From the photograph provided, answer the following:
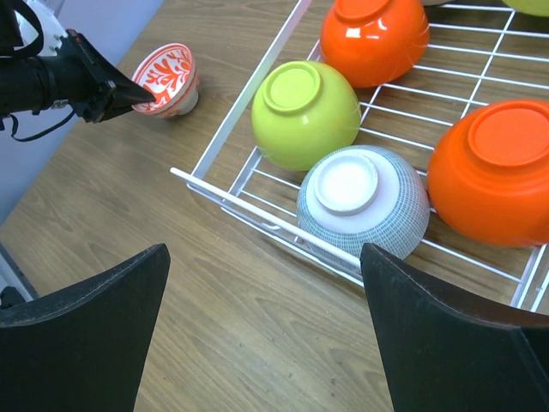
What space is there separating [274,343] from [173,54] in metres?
0.421

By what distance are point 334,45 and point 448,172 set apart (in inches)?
6.81

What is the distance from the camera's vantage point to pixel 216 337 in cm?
35.3

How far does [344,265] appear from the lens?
25.7cm

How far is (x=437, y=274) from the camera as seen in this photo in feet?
0.955

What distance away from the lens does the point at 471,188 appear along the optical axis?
0.218 meters

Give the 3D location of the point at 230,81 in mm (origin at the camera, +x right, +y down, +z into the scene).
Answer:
(-69, -186, 496)

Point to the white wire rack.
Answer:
(257,210)

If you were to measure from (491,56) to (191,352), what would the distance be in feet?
1.432

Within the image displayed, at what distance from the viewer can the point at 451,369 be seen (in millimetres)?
73

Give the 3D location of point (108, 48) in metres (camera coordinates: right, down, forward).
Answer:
(-0.337, -0.319, 0.667)

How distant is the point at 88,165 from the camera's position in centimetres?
56.3

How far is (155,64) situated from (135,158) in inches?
5.67

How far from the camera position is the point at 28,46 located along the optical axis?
0.367 meters

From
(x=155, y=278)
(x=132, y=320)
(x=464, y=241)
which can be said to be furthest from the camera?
(x=464, y=241)

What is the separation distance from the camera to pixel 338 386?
0.290 metres

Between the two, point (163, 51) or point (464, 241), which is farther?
point (163, 51)

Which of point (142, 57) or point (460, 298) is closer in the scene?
point (460, 298)
